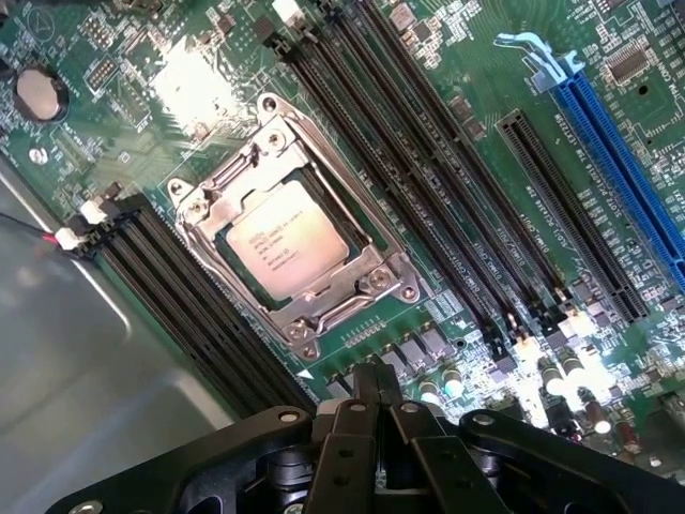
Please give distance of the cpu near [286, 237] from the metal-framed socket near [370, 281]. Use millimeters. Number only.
40
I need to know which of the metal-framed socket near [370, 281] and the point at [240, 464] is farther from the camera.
metal-framed socket near [370, 281]
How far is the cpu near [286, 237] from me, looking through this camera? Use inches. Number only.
7
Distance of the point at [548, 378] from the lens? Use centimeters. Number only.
18
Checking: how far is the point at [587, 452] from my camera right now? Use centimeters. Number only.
9
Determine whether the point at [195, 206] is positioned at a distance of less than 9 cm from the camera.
No
